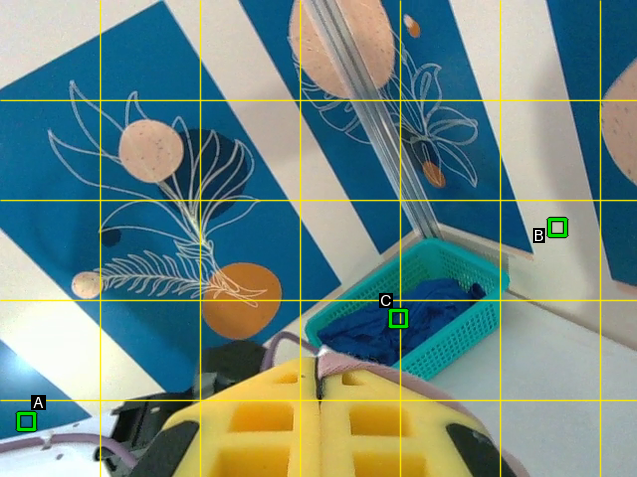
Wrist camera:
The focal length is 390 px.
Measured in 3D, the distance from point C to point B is 13.3 inches.
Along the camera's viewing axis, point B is 21.7 inches out.
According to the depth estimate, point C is 30.6 inches from the camera.
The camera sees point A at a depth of 27.0 inches.
